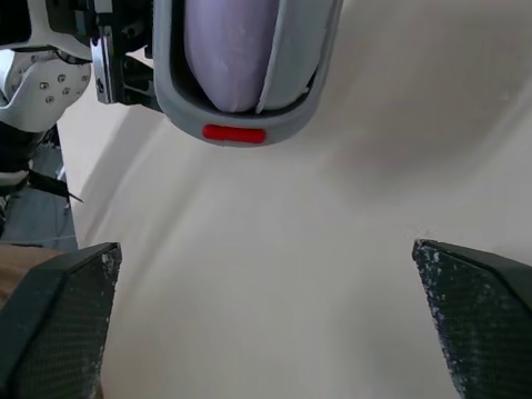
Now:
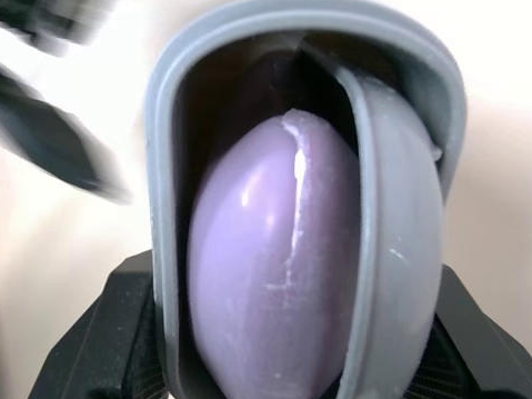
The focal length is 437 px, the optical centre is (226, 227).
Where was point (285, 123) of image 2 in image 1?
out of view
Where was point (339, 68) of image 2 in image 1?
out of view
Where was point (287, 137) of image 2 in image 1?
out of view
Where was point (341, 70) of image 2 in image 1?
out of view
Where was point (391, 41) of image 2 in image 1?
out of view
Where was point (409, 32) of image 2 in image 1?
out of view
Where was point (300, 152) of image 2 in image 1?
out of view
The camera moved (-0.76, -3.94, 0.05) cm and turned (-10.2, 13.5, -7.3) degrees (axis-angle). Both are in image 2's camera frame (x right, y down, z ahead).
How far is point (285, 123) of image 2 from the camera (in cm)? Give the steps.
In image 1: out of view, so can't triangulate
Estimated depth ≈ 5.7 cm
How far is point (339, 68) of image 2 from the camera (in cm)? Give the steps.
In image 1: out of view, so can't triangulate
Estimated depth ≈ 5.8 cm
